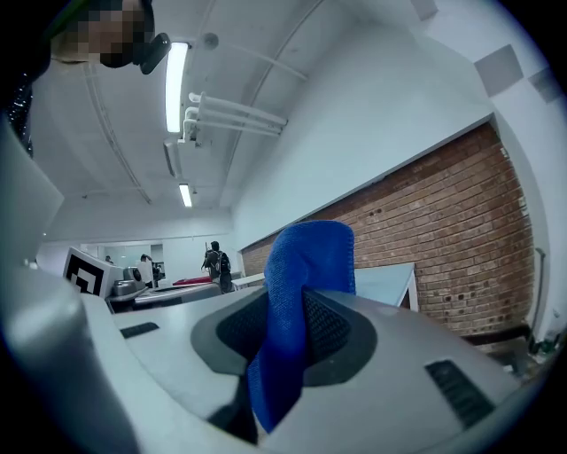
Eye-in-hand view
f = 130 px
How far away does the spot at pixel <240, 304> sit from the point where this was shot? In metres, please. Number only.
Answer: 0.07
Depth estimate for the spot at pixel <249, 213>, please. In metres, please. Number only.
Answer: 3.18
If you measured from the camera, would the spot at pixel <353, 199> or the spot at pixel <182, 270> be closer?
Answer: spot at pixel <353, 199>
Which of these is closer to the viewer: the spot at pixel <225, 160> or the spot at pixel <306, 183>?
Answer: spot at pixel <306, 183>
